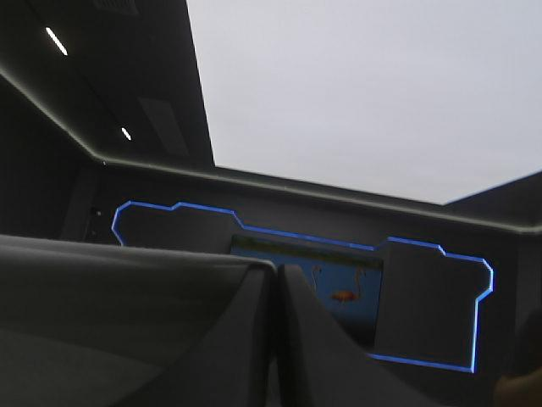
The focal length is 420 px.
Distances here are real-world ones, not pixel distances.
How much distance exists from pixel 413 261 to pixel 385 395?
11.109 feet

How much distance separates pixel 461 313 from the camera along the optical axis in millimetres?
3108

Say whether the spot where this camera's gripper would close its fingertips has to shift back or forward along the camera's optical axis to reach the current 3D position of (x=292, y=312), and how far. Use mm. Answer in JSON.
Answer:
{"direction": "back", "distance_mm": 32}

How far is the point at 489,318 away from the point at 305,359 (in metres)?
3.535

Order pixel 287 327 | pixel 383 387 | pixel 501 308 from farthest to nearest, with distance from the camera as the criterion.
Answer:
1. pixel 501 308
2. pixel 287 327
3. pixel 383 387

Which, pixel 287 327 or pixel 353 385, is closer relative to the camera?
pixel 353 385

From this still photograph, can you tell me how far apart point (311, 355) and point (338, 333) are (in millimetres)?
10

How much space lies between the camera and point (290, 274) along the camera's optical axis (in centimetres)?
11.0

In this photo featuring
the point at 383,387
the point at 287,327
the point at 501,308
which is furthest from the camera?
the point at 501,308

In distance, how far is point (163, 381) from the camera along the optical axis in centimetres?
6.5

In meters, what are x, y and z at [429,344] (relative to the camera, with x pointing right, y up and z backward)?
(1.152, -1.158, -3.044)

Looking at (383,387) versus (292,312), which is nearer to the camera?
(383,387)

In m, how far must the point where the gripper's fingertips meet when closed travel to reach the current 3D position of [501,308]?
3.539

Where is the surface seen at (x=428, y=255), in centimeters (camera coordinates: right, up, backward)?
(121.5, -55.1, -323.4)

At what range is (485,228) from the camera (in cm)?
327.9

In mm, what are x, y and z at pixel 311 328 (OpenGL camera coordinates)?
(8, -29, -84)

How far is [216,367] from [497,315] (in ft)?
11.707

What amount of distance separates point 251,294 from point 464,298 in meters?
3.474

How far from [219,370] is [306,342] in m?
0.018

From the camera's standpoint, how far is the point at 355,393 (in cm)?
6.3

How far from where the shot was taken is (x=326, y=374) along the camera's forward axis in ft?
0.224

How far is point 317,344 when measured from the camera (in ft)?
0.257

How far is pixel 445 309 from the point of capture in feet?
10.224

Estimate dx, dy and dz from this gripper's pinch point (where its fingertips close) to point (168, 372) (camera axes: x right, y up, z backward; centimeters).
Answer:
(-1.8, 0.2, 5.4)

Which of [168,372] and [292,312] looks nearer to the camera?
[168,372]

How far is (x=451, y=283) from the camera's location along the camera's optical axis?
3177 millimetres
